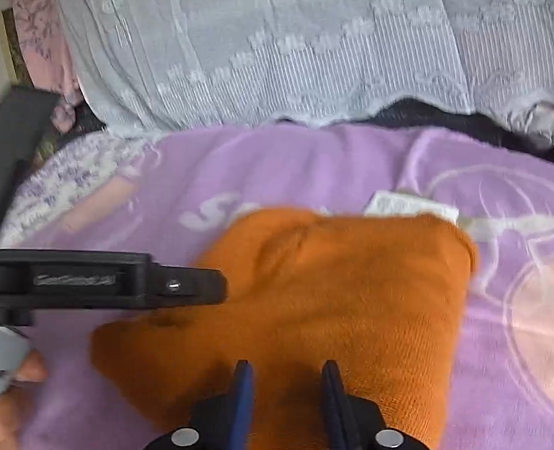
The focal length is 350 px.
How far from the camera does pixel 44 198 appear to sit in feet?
2.00

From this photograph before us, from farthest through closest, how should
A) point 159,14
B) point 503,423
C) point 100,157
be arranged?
point 100,157 → point 159,14 → point 503,423

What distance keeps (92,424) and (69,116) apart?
132.0cm

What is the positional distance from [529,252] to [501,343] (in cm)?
9.7

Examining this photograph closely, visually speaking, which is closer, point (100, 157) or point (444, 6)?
point (444, 6)

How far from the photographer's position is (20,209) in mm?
599

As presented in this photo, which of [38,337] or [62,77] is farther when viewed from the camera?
[62,77]

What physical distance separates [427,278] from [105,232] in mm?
341

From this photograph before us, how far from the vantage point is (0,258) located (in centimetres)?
9.1

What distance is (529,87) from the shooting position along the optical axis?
384 mm

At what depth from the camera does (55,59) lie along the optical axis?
107.9 cm

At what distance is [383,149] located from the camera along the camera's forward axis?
41.8 centimetres

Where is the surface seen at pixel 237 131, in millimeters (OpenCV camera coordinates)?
(-63, -153, 565)

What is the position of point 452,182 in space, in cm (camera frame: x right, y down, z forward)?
(17.3, -4.7, 32.4)

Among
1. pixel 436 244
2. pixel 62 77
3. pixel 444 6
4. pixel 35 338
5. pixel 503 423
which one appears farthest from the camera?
pixel 62 77

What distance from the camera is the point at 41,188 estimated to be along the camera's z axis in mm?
687

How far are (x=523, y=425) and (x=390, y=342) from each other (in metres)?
0.09

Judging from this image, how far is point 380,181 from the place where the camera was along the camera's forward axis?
1.181 ft

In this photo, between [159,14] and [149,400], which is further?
[159,14]

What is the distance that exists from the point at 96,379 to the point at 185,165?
1.175 feet

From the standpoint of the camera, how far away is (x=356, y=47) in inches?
20.44

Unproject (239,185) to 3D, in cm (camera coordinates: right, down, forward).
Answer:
(-4.0, -4.4, 38.7)

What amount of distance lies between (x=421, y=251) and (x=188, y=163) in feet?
1.28
